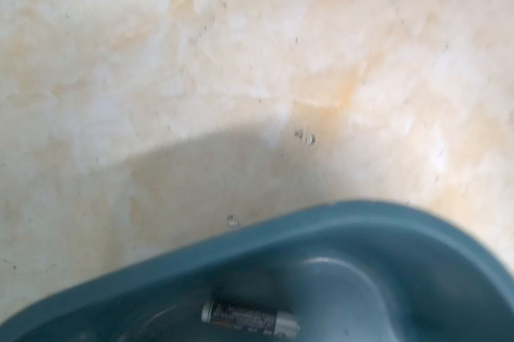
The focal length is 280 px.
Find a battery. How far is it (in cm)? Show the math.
Pixel: (271, 322)
Endpoints: (201, 310), (299, 327)
Apparent span = √((299 - 201)² + (327 - 310)²) = 99 px
Real span ≈ 4.5 cm
Distance = focal length · real span / apparent span = 280 · 4.5 / 99 = 12.7 cm
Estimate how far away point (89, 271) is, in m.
0.134
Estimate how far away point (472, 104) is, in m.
0.146
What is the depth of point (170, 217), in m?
0.137
